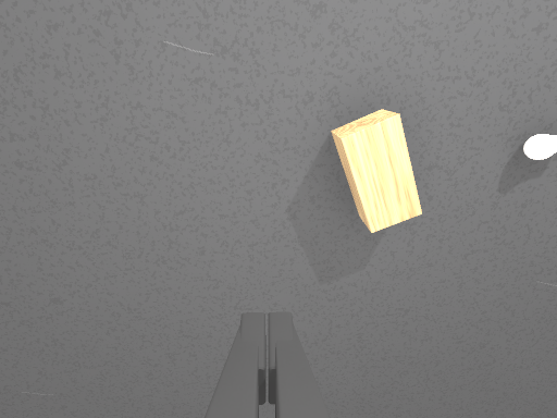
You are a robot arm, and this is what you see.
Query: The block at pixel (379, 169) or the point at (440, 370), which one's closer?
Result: block at pixel (379, 169)
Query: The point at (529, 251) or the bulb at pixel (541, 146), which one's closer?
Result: bulb at pixel (541, 146)
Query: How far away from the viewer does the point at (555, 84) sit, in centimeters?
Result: 21.0
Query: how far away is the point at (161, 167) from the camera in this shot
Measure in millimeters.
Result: 220
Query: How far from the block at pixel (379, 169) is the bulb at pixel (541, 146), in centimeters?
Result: 12.6
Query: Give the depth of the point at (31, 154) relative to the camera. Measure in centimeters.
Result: 21.1
